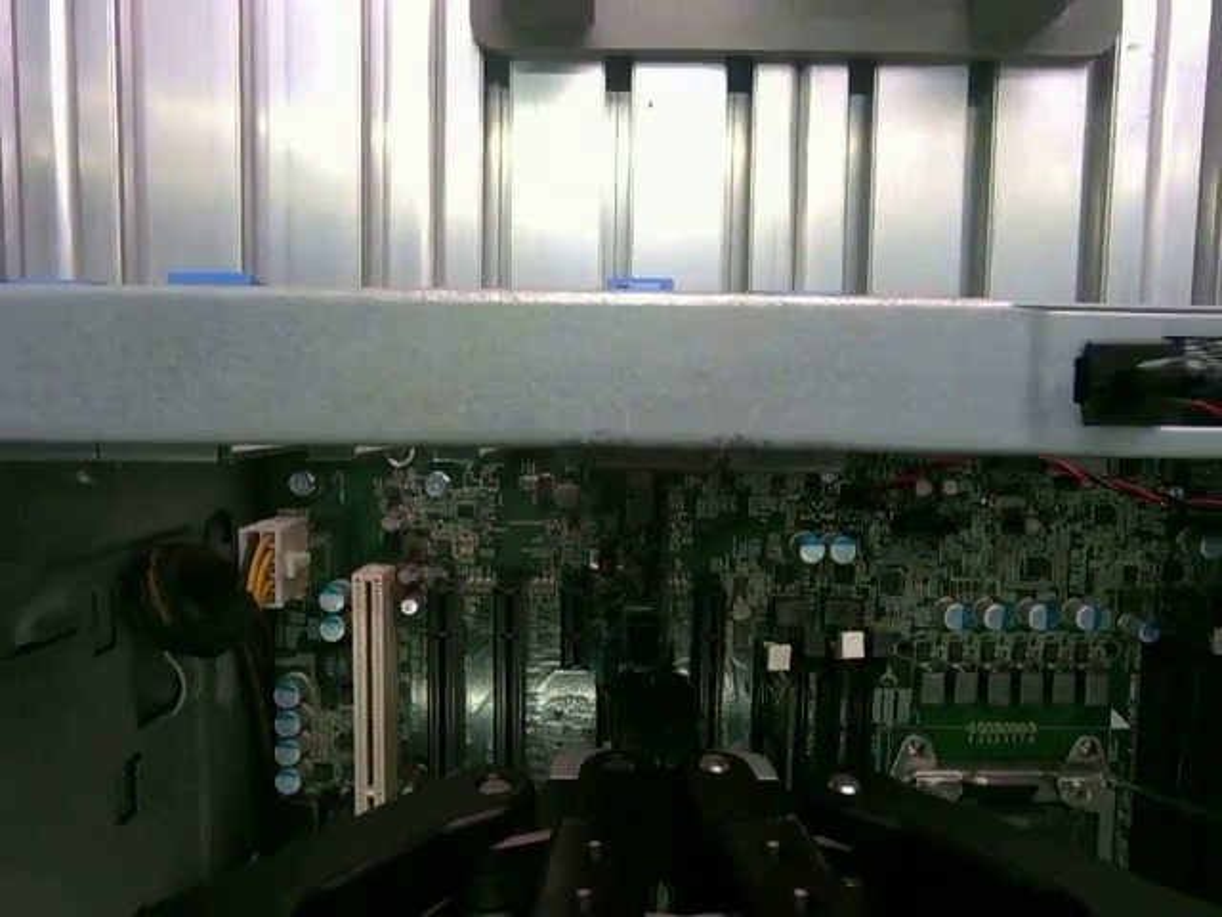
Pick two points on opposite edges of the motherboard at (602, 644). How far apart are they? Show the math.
Real span ≈ 27.2 cm
Endpoints: (276, 634), (1139, 661)
Span in pixels = √((1139 − 276)² + (661 − 634)²) = 863 px
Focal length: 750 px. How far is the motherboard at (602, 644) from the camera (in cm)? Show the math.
Depth = focal length × real span ÷ span in pixels = 750 × 27.2 ÷ 863 = 23.6 cm
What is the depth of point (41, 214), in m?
0.237
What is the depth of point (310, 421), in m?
0.080
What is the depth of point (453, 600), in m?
0.230
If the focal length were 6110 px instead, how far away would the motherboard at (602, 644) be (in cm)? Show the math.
Depth = focal length × real span ÷ span in pixels = 6110 × 27.2 ÷ 863 = 192.6 cm
